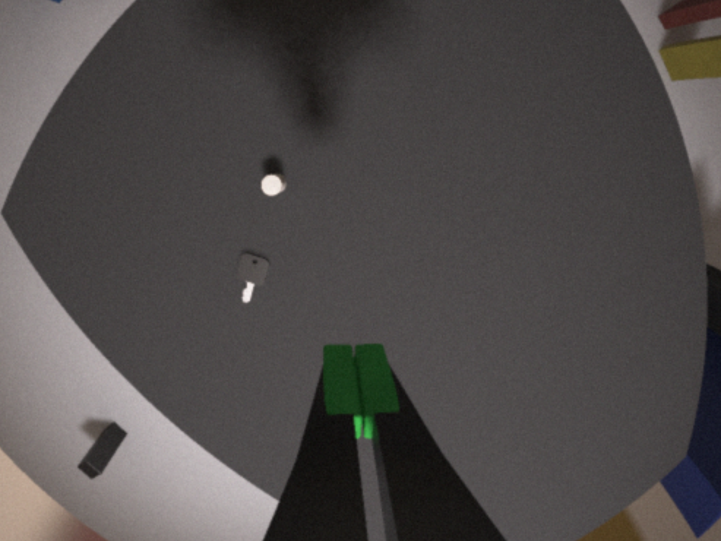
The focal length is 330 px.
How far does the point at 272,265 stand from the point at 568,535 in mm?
895

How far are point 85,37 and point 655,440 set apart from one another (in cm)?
218.3

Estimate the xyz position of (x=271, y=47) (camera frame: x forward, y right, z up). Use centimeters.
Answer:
(20.0, -6.2, 16.5)

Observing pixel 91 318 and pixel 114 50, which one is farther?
pixel 91 318

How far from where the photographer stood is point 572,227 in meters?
0.257

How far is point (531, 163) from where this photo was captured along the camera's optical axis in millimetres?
238

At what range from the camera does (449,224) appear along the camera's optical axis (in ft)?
0.826

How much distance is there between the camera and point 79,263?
24.3 cm

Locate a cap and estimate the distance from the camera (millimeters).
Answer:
[274, 184], 215 millimeters

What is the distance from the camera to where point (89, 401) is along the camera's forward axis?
1373 mm

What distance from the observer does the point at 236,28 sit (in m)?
0.192

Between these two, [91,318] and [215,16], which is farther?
[91,318]

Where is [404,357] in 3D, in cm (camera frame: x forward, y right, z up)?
(28.9, 4.0, -7.8)

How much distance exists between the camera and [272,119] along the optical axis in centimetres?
21.9

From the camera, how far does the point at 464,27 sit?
0.200m

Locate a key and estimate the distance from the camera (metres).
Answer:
[252, 272], 0.253 metres

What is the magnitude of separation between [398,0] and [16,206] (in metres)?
0.427

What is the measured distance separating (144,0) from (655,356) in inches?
27.59

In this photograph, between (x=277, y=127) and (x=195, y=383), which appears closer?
(x=277, y=127)
